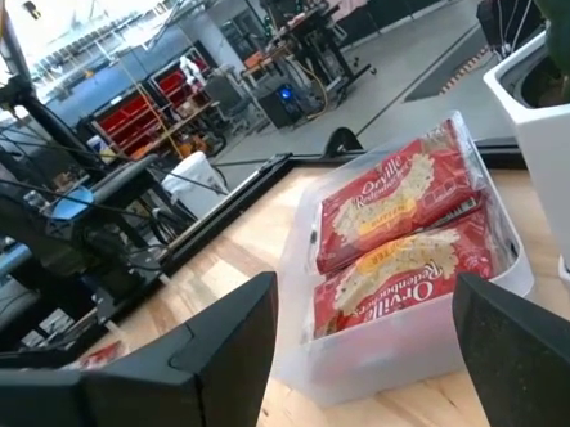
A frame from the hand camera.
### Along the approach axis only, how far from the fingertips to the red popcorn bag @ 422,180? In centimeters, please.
Roughly 24.1 centimeters.

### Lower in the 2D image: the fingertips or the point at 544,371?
The point at 544,371 is lower in the 2D image.

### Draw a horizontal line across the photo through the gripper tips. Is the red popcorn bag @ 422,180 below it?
No.

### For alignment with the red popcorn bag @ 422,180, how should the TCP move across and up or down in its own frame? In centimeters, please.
Move the gripper 6.6 centimeters to the right and 3.6 centimeters down.

